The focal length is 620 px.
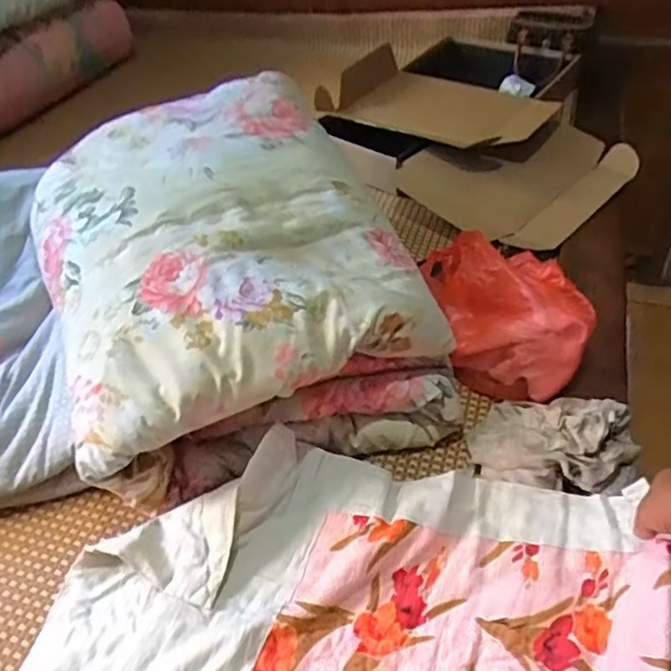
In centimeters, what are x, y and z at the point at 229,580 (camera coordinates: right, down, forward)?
(-11.9, 27.5, 69.8)

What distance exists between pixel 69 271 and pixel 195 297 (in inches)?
7.41

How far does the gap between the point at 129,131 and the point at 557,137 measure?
2.482 ft

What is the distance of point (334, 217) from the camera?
780 mm

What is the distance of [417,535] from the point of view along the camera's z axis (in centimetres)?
67.8

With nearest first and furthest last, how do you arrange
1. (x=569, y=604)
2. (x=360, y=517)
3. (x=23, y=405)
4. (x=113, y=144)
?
1. (x=569, y=604)
2. (x=360, y=517)
3. (x=23, y=405)
4. (x=113, y=144)

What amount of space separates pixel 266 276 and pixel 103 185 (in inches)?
11.28

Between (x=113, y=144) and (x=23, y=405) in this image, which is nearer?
(x=23, y=405)

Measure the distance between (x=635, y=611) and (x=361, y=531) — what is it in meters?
0.276

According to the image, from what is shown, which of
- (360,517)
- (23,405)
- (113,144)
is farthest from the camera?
(113,144)

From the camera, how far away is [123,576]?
2.235ft

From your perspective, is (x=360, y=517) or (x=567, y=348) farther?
(x=567, y=348)

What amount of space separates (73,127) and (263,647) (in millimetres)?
2004

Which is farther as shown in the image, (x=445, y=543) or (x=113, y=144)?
(x=113, y=144)

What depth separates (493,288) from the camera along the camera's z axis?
870 mm

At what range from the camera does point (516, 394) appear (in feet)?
2.650

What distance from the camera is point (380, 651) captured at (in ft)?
2.005

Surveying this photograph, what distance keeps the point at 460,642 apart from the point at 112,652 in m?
0.345

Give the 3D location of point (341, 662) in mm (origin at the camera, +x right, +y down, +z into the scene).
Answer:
(5, 318, 604)

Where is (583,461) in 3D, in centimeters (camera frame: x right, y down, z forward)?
(27.9, 14.1, 69.7)

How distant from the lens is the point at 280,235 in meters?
0.754

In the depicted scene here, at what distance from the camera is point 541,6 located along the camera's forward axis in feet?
4.701

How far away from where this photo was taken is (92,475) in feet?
2.066
